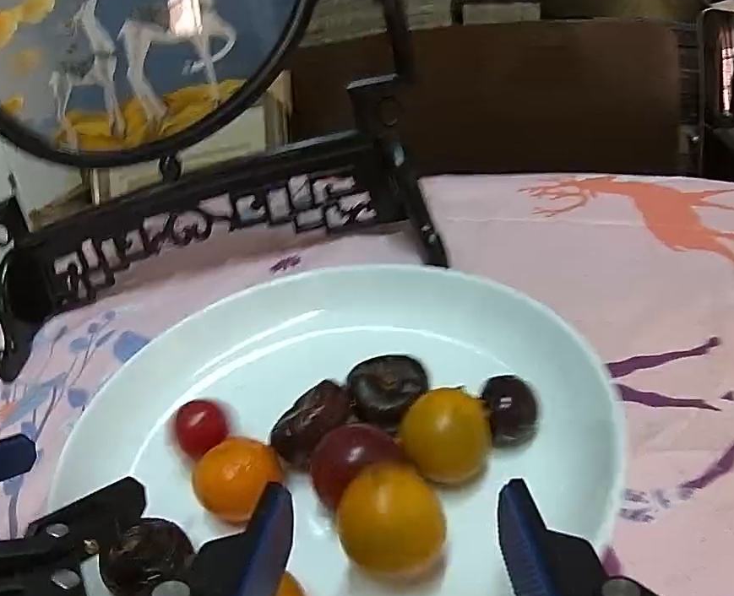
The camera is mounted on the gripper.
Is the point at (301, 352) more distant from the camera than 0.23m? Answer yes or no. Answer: yes
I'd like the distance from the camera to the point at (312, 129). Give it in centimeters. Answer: Depth: 114.0cm.
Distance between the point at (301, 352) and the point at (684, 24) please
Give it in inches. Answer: Around 38.4in.
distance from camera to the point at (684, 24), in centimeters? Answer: 76.4cm from the camera.
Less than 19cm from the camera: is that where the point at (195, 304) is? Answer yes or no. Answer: no
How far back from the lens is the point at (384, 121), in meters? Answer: 0.400m, roughly.
